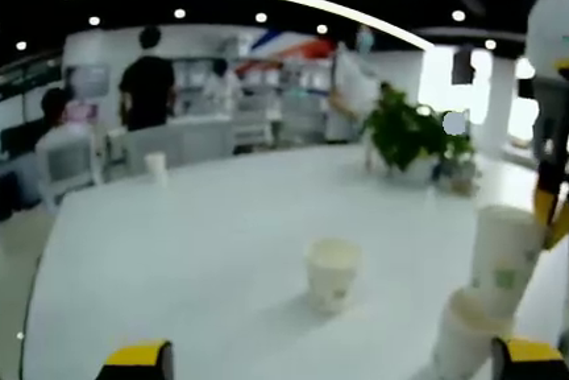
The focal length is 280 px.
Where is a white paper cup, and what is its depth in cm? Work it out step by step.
Position in the image: (332, 261)
Endpoints: (333, 239), (333, 313)
Size in pixels = 313 − 239 = 74 px
True size ≈ 9.8 cm
Depth = focal length × true size ÷ size in pixels = 280 × 9.8 ÷ 74 = 37.1 cm
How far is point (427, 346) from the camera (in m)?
0.310
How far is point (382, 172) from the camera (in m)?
1.035
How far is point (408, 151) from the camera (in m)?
0.820
